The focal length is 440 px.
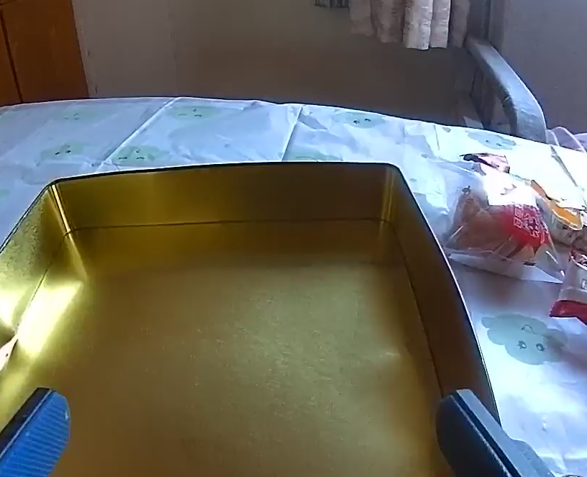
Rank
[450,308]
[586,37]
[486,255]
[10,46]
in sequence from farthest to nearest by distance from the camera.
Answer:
[10,46]
[586,37]
[486,255]
[450,308]

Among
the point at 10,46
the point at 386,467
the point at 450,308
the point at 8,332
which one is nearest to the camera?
the point at 386,467

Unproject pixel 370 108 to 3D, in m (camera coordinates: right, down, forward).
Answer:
(0.266, -0.443, 1.450)

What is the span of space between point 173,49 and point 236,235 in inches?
54.82

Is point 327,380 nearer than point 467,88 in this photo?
Yes

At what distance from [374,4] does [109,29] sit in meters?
1.041

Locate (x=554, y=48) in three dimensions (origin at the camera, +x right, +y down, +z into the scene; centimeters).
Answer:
(68.7, -49.4, 92.3)

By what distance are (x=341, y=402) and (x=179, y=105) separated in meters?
0.462

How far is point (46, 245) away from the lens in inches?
12.01

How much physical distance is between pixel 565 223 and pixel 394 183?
15.7 cm

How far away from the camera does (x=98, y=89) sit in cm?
165.1

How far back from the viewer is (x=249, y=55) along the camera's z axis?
1.431 metres

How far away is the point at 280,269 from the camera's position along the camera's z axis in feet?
1.020

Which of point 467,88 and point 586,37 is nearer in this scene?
point 586,37

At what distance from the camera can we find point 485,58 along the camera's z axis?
0.898m

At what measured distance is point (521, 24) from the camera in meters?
0.925

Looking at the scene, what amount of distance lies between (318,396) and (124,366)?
11.5 centimetres

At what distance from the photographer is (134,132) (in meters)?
0.495

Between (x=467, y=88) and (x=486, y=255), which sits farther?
(x=467, y=88)

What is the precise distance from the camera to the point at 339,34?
131.7 cm

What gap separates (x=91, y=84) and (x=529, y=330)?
1843 mm

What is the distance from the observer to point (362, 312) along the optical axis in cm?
28.0

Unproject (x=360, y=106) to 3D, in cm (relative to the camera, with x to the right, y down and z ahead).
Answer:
(23.2, -45.1, 145.4)
